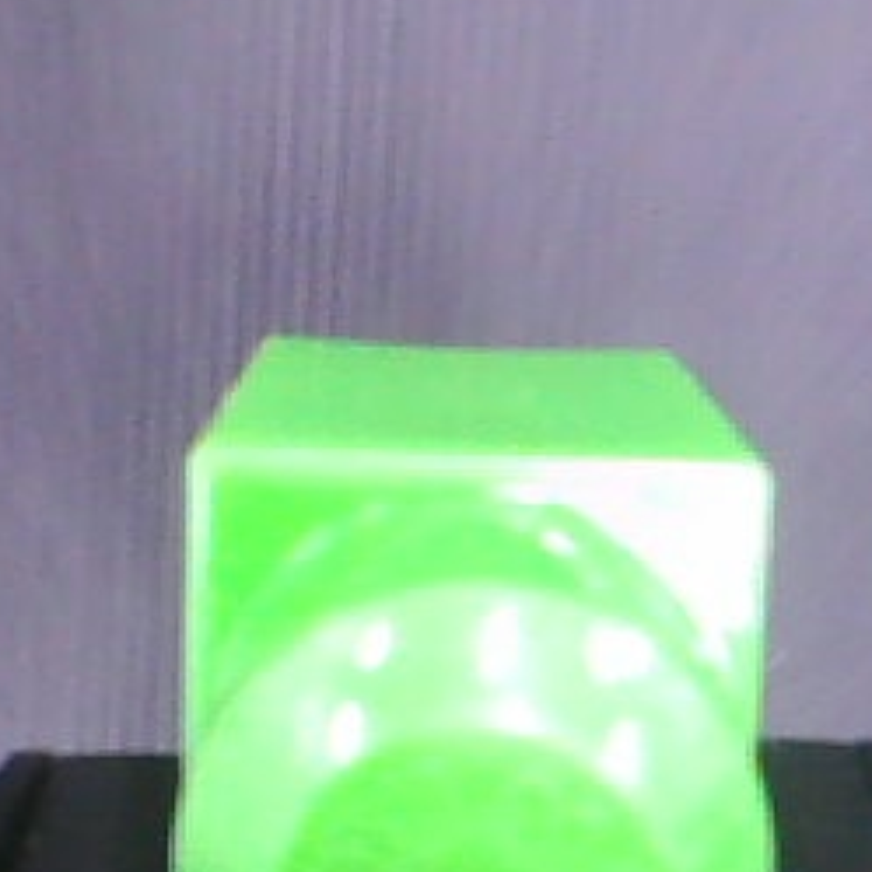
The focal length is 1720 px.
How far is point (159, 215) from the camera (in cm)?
17.2
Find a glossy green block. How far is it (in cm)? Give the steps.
Position in the image: (474, 849)
Opposite edges: (180, 814), (765, 814)
Size in the image = 765 - 180 = 585 px
True size: about 3.0 cm
Distance = focal length * true size / size in the image = 1720 * 3.0 / 585 = 8.8 cm
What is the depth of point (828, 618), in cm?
17.1
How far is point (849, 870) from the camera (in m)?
0.094
